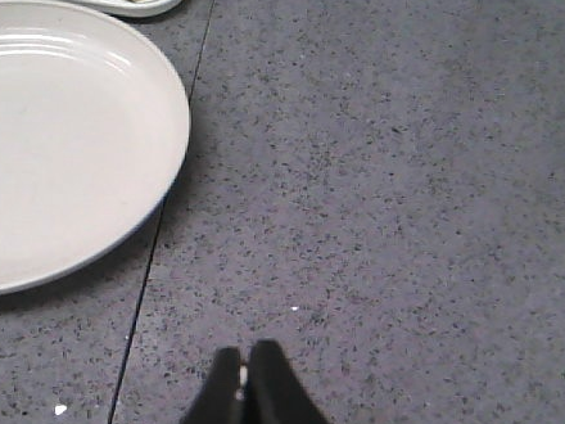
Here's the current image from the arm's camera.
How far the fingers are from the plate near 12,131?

28.1 cm

